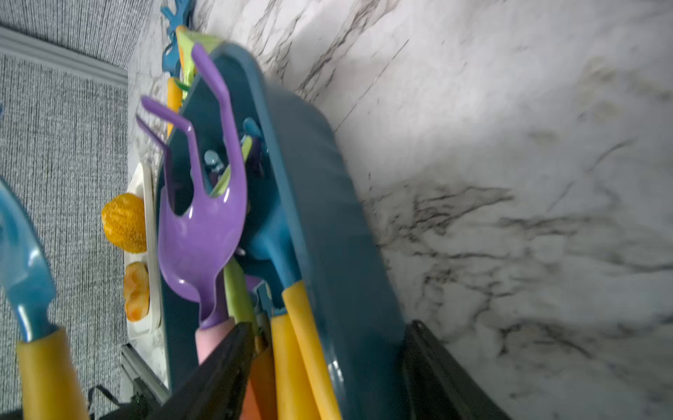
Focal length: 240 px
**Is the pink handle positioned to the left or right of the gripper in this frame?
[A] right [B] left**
[B] left

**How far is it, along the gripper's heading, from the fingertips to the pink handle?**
0.9 centimeters

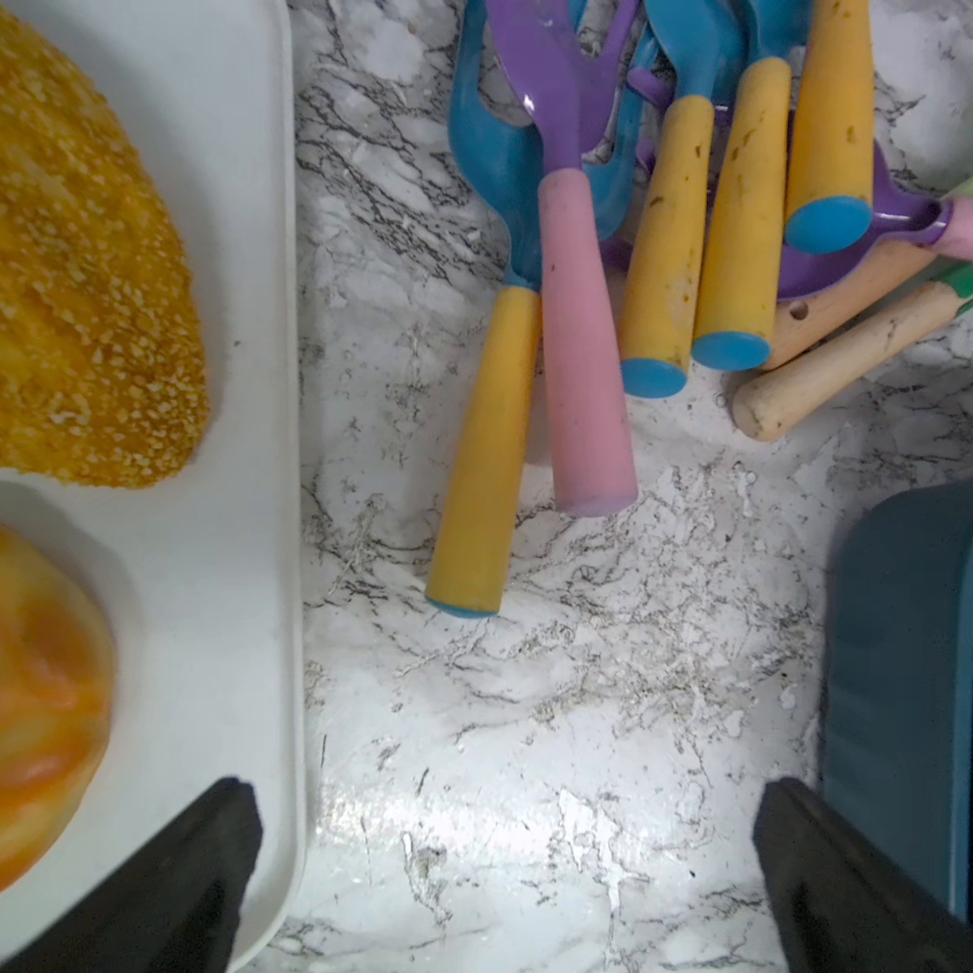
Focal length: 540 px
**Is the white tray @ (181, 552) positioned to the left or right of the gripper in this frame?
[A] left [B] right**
[A] left

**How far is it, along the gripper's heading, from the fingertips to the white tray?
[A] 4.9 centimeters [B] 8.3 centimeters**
[B] 8.3 centimeters

